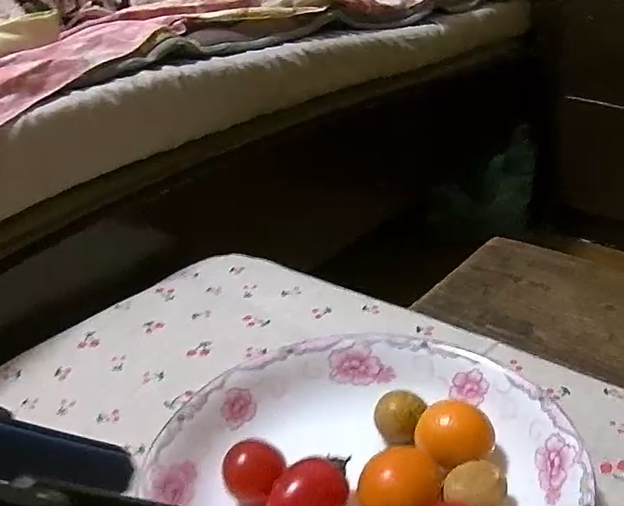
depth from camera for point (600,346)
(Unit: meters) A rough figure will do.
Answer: 0.36 m
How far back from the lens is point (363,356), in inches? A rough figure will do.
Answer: 12 in
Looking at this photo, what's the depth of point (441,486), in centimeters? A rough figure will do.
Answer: 23 cm
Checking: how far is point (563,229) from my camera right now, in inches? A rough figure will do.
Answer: 40 in
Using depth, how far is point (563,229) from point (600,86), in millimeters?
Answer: 265 mm
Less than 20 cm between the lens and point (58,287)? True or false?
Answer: false
